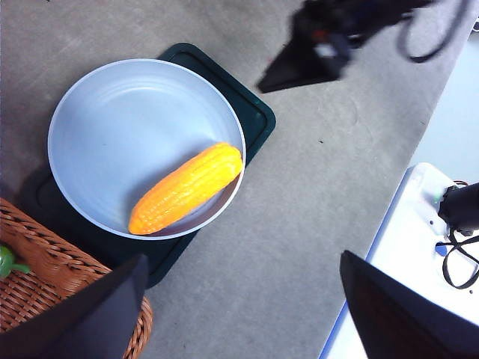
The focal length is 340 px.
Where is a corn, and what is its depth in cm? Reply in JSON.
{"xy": [186, 188], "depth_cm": 34.7}
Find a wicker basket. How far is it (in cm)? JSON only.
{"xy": [37, 262], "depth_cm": 29.9}
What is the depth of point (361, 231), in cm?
44.7
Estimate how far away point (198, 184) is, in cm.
35.2
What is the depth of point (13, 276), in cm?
31.1
